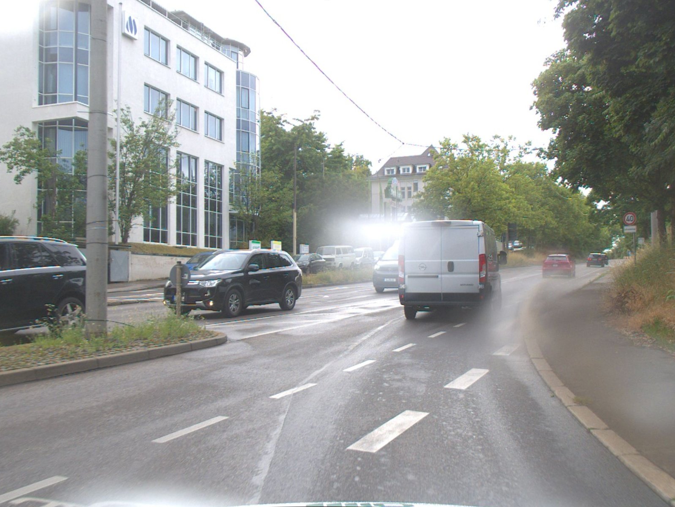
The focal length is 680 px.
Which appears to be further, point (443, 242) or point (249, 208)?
point (249, 208)

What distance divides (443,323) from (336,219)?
161 ft

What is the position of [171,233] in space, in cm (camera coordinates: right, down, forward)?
(-1081, -122, 4414)

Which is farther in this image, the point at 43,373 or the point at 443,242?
the point at 443,242

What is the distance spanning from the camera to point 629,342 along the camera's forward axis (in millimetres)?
11095

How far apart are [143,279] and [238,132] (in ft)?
67.2

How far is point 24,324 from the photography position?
11475mm

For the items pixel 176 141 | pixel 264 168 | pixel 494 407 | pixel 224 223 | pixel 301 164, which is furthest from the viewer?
pixel 301 164

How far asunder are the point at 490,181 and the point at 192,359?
49032mm

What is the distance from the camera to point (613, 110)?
40.3 ft

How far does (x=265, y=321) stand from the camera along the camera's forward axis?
15.3 metres

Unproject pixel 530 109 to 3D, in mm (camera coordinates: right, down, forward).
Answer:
(7343, -5218, 26043)

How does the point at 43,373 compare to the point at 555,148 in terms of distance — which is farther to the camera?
the point at 555,148

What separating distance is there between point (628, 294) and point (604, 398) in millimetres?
7959

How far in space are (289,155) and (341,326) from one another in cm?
5119

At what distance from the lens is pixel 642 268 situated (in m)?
18.6

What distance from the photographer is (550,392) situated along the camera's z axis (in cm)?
792

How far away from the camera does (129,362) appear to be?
31.3ft

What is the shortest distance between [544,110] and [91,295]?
18510mm

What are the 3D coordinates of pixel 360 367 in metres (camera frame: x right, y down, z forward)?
(0.32, 1.51, 9.44)

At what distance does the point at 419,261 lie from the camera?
1505cm

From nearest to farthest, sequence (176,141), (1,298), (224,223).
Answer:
(1,298)
(176,141)
(224,223)

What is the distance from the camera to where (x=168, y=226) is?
44096 millimetres
